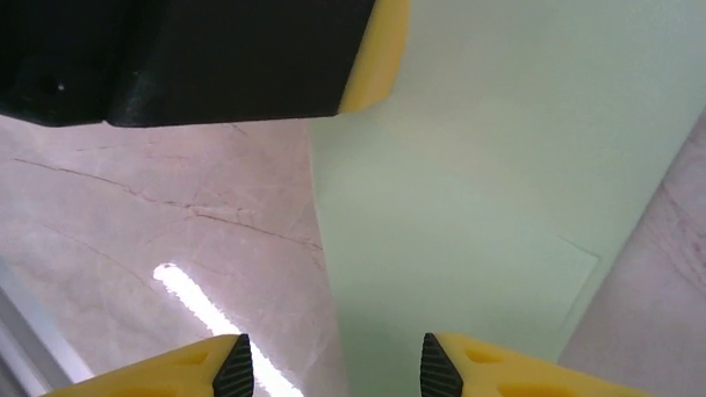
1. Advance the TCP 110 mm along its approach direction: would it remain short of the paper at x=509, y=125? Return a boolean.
false
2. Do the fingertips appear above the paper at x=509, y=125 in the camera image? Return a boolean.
False.
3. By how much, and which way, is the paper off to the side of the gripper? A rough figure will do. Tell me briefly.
Roughly 51 mm to the right.
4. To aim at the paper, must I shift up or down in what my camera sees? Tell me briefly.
Shift up, then it points at the paper.
